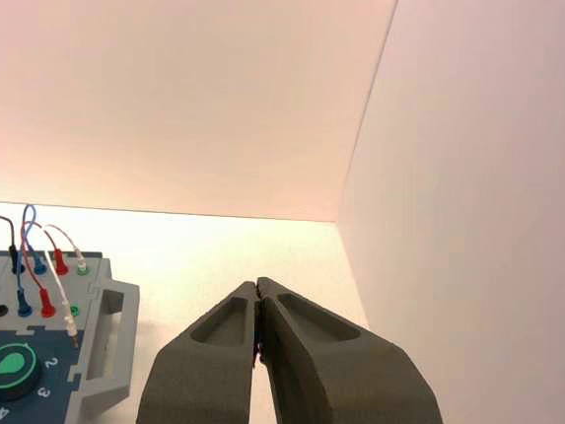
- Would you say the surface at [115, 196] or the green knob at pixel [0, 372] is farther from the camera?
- The surface at [115, 196] is further.
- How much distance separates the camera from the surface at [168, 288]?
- 0.549 meters from the camera.
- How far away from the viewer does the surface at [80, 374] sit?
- It's roughly 0.346 meters from the lens.
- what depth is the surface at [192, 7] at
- That's 0.503 meters.
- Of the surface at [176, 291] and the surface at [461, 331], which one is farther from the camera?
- The surface at [176, 291] is the more distant one.
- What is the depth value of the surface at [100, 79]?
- 0.533 meters from the camera.
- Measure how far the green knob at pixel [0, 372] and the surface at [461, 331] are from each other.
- approx 0.395 meters
